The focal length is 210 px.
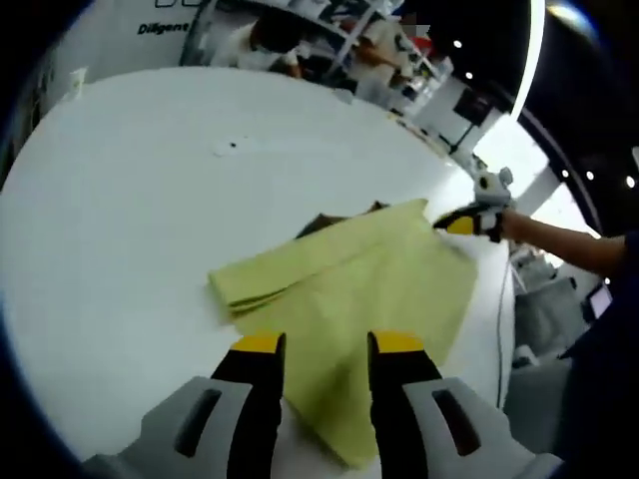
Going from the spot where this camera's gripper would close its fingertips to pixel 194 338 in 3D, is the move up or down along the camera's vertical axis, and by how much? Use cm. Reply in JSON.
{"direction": "down", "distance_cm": 2.7}

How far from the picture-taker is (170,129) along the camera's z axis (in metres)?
0.263

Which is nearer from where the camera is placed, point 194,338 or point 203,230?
point 194,338

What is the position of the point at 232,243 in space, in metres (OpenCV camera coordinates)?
(-0.096, 0.003, 0.205)

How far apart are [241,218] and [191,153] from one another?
150mm

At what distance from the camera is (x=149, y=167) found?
0.199 meters

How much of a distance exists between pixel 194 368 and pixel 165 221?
5.83 inches

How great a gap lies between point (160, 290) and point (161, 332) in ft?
0.122

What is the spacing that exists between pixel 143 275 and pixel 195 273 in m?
0.052

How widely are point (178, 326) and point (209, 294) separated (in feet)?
0.136

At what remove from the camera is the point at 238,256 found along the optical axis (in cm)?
20.0

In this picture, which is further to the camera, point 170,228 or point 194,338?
point 170,228

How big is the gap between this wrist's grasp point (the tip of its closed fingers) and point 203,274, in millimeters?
118

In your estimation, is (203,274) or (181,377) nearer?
(181,377)

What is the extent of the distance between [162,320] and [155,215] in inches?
4.52

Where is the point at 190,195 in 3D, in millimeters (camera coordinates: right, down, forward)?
(-160, -55, 213)

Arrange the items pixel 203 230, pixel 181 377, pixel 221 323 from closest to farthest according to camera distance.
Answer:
pixel 181 377
pixel 221 323
pixel 203 230

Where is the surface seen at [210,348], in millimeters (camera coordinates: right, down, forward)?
(-90, 84, 133)

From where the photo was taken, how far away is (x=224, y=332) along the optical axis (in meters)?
0.148

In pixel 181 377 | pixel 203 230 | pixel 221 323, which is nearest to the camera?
pixel 181 377

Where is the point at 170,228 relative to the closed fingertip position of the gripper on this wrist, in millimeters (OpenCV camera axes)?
(-155, -64, 51)

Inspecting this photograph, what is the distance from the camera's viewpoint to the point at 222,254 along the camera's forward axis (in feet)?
0.629

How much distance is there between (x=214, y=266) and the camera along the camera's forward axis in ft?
0.589

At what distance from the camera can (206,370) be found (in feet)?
0.395

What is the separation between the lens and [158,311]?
0.126 m

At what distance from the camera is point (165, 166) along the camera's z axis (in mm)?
215
